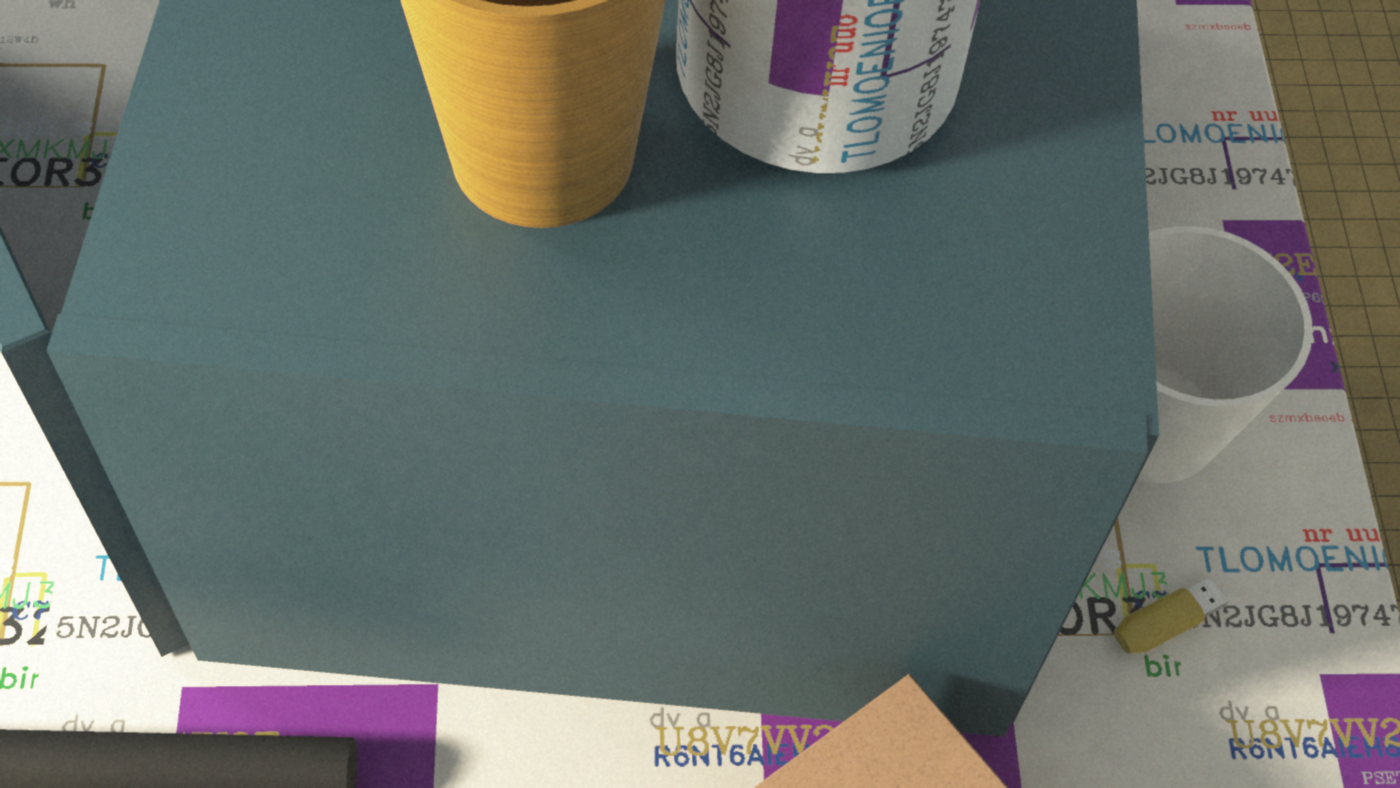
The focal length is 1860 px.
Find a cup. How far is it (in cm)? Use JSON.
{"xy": [1217, 342], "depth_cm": 74.0}
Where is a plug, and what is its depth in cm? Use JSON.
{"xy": [1169, 616], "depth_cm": 70.1}
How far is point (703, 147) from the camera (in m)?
0.549
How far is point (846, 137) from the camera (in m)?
0.525
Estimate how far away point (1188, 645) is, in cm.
70.5
